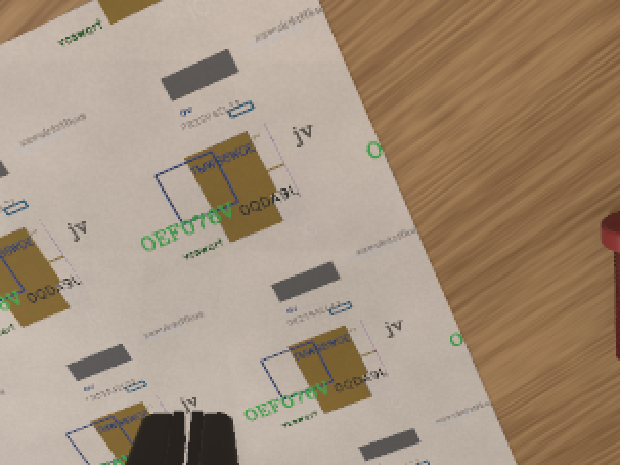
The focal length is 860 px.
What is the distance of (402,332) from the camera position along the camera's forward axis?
0.214 m

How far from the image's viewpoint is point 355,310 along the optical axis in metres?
0.210

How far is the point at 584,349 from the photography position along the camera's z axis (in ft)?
0.722

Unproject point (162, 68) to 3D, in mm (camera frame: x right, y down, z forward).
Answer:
(-31, -34, 179)

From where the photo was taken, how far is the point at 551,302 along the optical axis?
21.2 cm

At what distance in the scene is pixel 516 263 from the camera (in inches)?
8.13

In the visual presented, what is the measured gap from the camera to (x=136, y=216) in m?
0.195

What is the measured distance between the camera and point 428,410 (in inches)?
8.93

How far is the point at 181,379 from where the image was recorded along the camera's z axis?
8.58 inches

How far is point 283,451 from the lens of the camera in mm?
231
